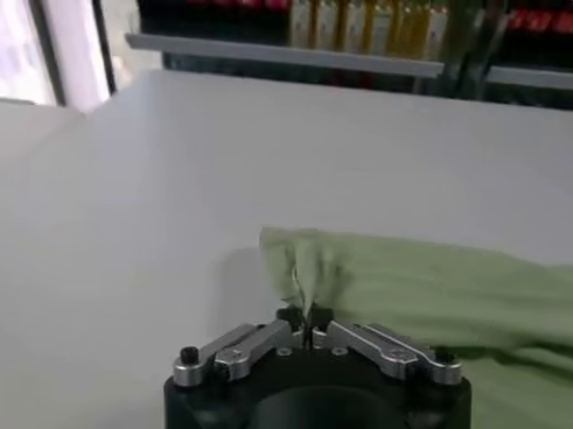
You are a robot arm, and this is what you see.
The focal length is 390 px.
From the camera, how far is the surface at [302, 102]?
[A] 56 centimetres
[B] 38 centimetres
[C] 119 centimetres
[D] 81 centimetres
[A]
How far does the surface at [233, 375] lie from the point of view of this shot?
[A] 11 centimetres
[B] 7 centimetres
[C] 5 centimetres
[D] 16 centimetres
[D]
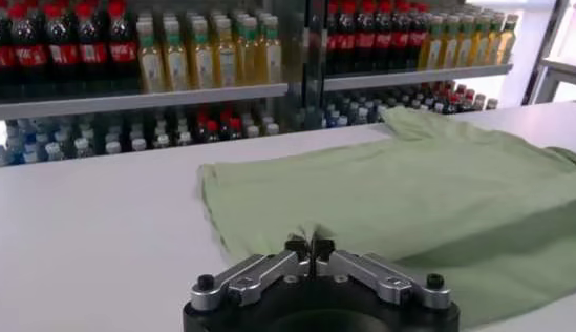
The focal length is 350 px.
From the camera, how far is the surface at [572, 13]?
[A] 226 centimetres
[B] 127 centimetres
[A]
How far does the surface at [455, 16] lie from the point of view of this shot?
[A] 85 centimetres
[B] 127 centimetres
[B]
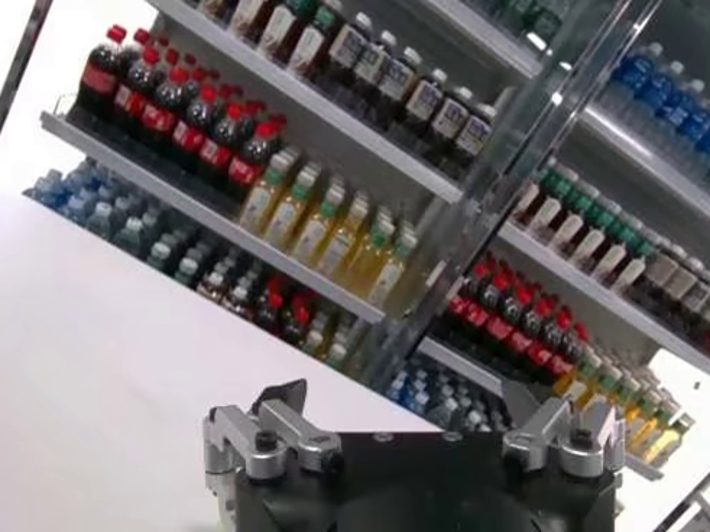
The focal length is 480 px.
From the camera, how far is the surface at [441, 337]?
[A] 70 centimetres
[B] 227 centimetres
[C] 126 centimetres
[C]
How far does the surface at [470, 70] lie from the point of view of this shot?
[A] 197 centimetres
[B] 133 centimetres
[B]
